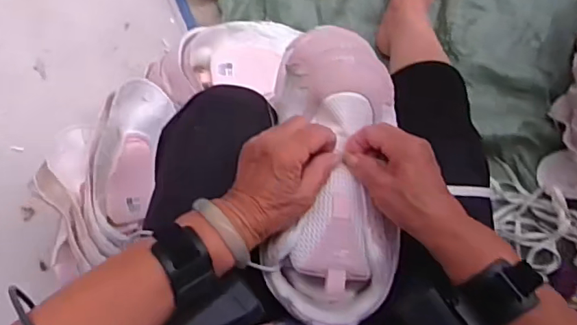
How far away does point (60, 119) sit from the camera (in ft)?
2.883

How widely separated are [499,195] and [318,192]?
0.520 meters

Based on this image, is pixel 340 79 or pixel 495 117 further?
pixel 495 117

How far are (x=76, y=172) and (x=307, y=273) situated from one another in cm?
36.2

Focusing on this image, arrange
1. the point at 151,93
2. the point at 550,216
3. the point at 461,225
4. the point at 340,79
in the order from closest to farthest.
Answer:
the point at 461,225, the point at 340,79, the point at 151,93, the point at 550,216

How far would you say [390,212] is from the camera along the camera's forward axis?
16.98 inches

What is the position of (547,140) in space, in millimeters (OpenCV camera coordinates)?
(400, -39, 867)

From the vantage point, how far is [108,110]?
0.643 meters

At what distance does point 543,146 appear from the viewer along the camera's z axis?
2.845 feet

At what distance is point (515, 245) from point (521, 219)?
4.1 cm

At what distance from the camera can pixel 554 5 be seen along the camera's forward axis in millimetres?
890

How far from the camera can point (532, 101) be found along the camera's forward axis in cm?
88.5

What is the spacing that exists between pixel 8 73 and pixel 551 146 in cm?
92.2

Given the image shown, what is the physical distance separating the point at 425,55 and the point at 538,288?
1.411ft

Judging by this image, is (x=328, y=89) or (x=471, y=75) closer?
(x=328, y=89)

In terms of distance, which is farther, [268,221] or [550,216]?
[550,216]

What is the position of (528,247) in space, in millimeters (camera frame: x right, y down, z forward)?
(363, 127, 859)

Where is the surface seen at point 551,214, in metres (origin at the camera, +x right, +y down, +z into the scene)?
(0.391, 0.075, 0.844)

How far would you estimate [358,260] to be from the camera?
458 mm

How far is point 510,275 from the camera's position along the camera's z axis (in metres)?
0.390

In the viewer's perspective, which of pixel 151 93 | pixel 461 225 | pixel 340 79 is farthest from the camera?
pixel 151 93

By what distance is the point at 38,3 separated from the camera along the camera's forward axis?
2.882ft

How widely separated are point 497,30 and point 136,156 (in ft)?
2.032
